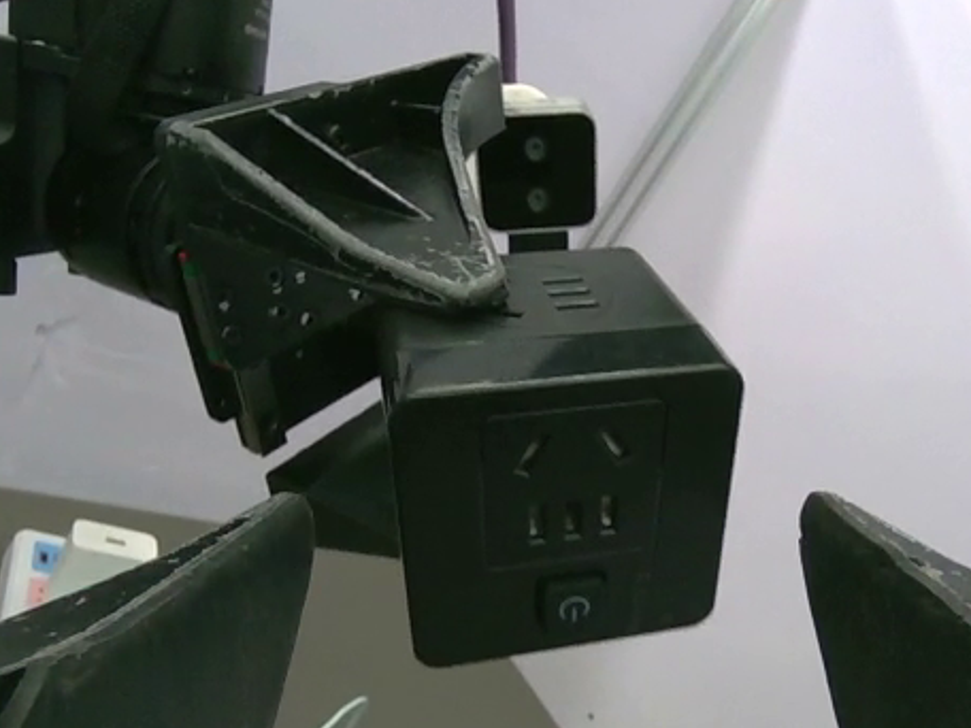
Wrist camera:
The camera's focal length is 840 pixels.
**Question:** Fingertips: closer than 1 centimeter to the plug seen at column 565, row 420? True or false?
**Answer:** False.

